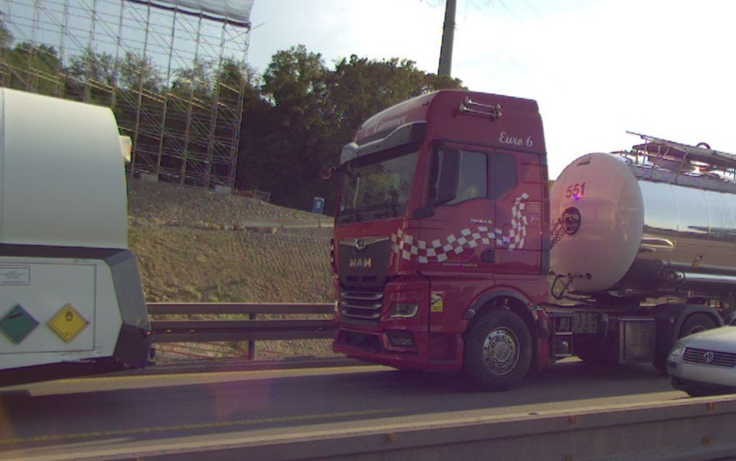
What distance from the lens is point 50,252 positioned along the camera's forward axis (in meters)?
7.41

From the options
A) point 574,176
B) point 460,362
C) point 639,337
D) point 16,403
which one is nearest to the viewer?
point 16,403

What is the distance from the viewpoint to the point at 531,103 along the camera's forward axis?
1017cm

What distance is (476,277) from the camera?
9.39 metres

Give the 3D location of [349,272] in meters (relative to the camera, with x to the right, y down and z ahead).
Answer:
(-0.24, 0.57, 10.41)

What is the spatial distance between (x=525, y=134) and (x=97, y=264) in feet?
18.1

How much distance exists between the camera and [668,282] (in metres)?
11.7

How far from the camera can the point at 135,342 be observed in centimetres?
771

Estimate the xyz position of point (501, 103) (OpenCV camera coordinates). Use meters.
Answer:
(1.80, -1.63, 9.93)

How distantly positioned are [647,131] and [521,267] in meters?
3.24

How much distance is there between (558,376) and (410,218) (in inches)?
130

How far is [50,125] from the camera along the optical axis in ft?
25.2

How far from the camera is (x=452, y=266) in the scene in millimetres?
9281

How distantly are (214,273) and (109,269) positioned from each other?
57957mm

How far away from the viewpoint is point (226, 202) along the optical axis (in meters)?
79.6

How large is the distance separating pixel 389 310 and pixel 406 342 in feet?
1.44

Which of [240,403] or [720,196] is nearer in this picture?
[240,403]

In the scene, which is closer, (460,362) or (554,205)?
(460,362)

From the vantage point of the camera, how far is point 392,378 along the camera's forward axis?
986 cm

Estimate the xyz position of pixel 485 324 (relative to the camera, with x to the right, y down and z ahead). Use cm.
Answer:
(153, 117, 946)

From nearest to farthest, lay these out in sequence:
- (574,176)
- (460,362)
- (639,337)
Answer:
(460,362) < (639,337) < (574,176)

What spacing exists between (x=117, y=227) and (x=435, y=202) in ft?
12.0

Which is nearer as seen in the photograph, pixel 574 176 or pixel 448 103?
pixel 448 103
